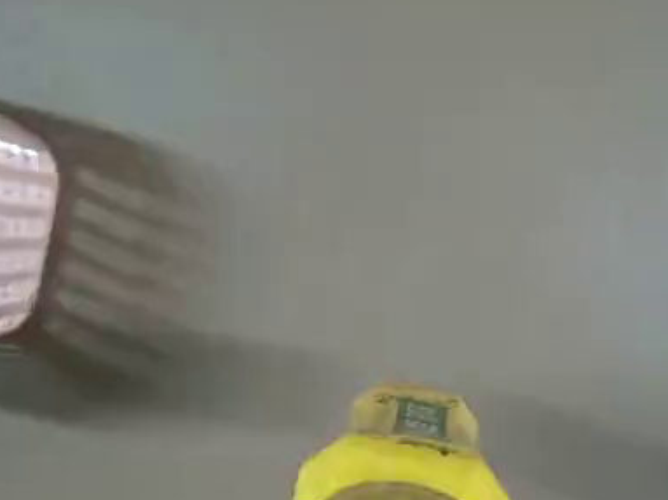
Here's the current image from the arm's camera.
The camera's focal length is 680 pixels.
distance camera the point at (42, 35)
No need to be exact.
53 cm
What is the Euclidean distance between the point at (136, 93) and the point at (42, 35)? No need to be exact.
8 cm
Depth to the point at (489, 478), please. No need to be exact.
18 cm
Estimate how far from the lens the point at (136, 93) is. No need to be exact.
52 cm
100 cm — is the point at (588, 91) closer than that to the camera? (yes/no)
yes
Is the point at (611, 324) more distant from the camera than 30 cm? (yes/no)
yes
